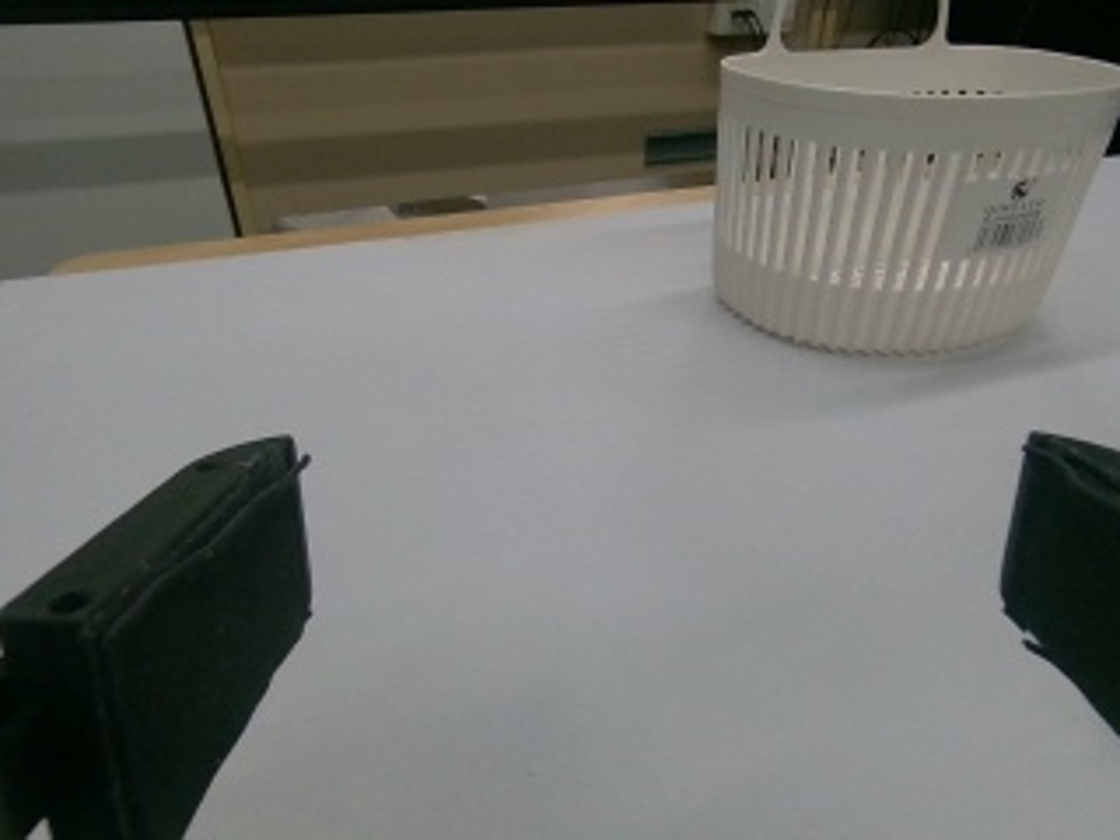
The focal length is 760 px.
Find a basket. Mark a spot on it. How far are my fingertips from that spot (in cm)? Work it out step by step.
Where the fingertips would meet: pixel (637, 470), depth ~ 11.4 cm
Basket: pixel (911, 155), depth ~ 25.9 cm
Ahead = object depth - fingertip depth = 25.9 - 11.4 = 14.5 cm
Right of the fingertips ~ 10.7 cm
Down from the fingertips ~ -9.8 cm
Total distance = sqrt(ahead**2 + right**2 + down**2) = sqrt(14.5**2 + 10.7**2 + (-9.8)**2) = 20.5 cm
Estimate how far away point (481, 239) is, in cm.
42.7
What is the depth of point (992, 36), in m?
1.31
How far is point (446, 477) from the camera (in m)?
0.24
